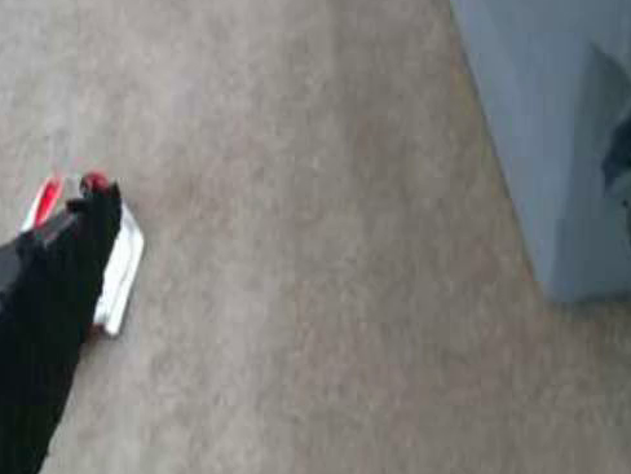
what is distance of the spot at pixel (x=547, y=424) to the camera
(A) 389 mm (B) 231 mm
A
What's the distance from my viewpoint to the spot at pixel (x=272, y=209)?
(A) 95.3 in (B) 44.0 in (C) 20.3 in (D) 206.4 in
C
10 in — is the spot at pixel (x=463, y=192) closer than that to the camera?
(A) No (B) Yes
A
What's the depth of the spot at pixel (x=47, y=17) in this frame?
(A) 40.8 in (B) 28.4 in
B
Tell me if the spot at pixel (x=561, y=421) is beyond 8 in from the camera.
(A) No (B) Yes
B
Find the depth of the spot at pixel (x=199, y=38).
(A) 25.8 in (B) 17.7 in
A
